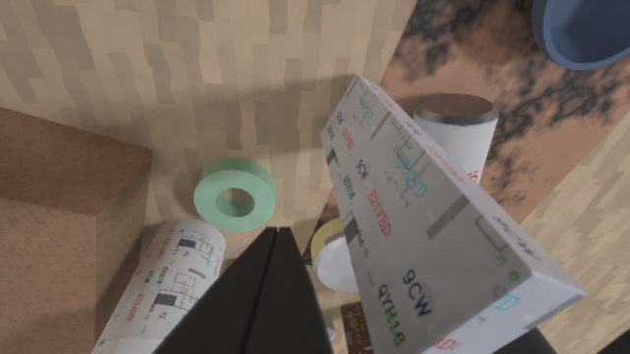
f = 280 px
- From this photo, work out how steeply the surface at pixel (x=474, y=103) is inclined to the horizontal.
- 90 deg.
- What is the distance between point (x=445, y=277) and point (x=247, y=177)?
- 17.1 cm.
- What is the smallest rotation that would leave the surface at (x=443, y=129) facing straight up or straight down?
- 41 deg.
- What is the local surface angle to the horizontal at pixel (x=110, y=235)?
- 90 deg.
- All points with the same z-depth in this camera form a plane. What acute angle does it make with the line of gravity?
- 56 deg.
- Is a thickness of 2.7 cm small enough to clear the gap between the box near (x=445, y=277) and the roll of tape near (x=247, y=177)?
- Yes.
